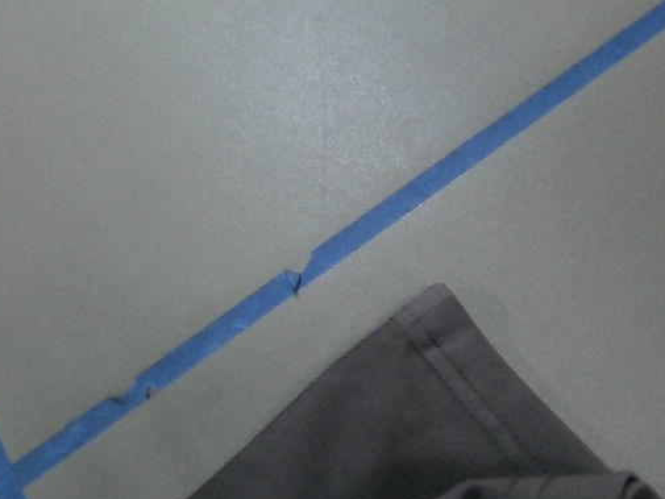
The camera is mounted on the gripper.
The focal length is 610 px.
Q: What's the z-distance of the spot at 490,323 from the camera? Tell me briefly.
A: 207 millimetres from the camera.
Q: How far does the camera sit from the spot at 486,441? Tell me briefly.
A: 191 millimetres from the camera.
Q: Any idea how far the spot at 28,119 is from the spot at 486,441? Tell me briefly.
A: About 240 millimetres, straight-line.
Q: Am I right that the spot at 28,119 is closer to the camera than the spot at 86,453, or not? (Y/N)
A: N
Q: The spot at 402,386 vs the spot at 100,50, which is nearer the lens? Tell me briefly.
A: The spot at 402,386, I think.
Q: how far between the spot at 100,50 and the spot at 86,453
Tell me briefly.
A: My estimate is 183 millimetres.
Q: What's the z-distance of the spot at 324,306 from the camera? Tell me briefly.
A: 220 millimetres or so.
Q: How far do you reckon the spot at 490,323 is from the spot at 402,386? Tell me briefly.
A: Looks like 37 millimetres.
